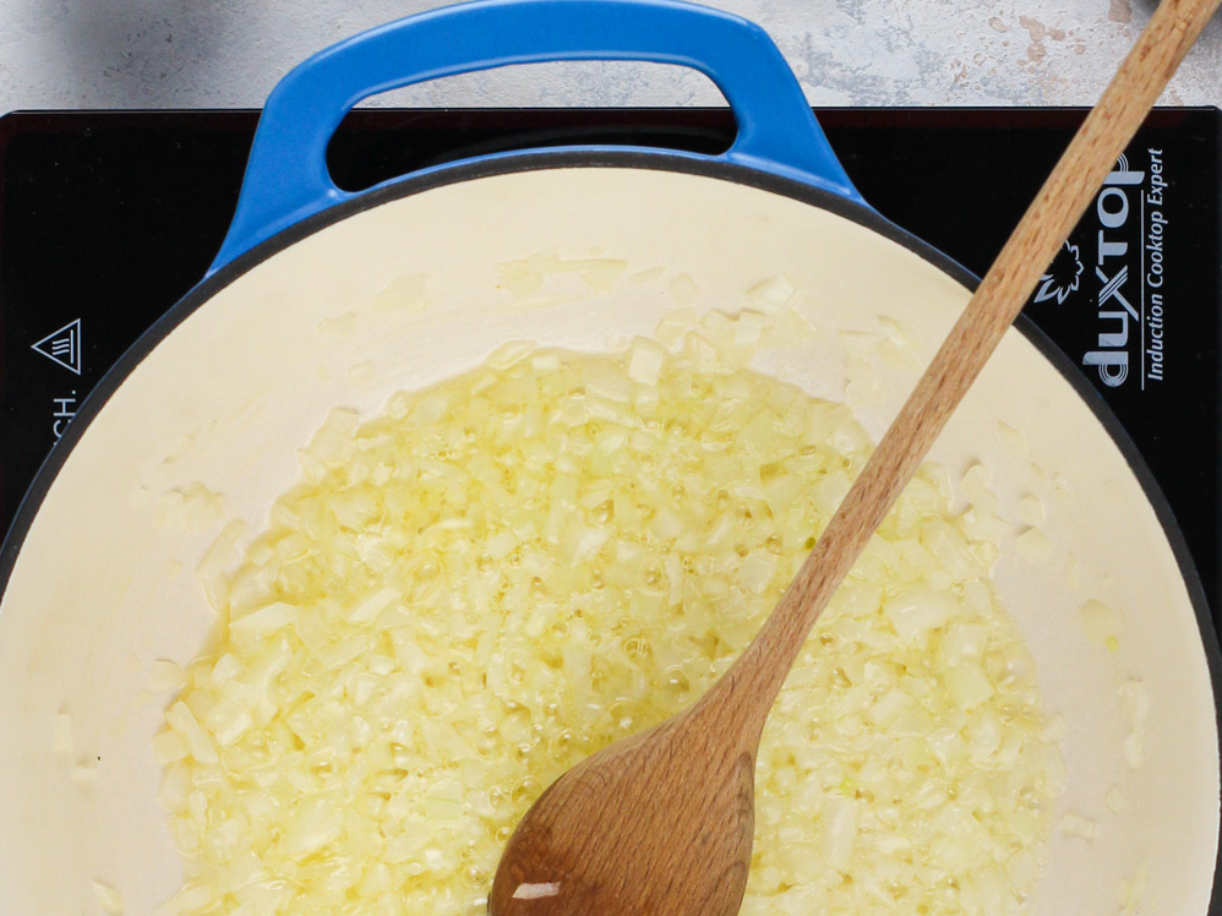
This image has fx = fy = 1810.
please estimate depth for the wooden spoon at [691, 780]
A. 161.0 cm
B. 38.0 cm
C. 61.5 cm
D. 99.5 cm
Answer: B
How far into the scene is the spoon handle at [991, 317], counting from the camera?
A. 33.2 cm
B. 21.0 cm
Answer: A
Would you say the blue pot handle at [522, 42] lies more than 17 cm from where the camera is?
A. Yes
B. No
Answer: A
Tell me the distance between the blue pot handle at [522, 42] and the spoon handle at [991, 317].
A. 18.1 cm
B. 11.3 cm
C. 7.0 cm
D. 29.1 cm
Answer: B
Quick one: depth of the point at [1078, 571]?
A. 40.4 cm
B. 20.2 cm
C. 80.8 cm
Answer: A
What's the distance from my viewpoint to the point at [343, 715]?
A. 41.7 cm
B. 19.5 cm
Answer: A
Less than 17 cm from the camera: is that where the point at [844, 677] is?
A. No
B. Yes
Answer: A
How far away from the viewer does the point at [740, 363] sit?
A. 41.7 cm
B. 59.0 cm
C. 29.4 cm
Answer: A
